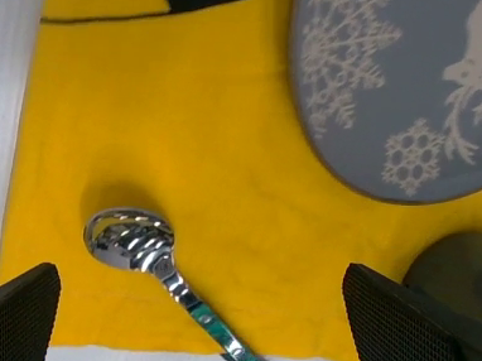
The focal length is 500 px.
**Which way should I push the spoon at (129, 239) to get it farther from the glossy dark handled mug at (466, 270): right or left, from the camera's view?**
left

**Reading the image from its right edge, does the glossy dark handled mug at (466, 270) come later than the spoon at (129, 239)?**
no

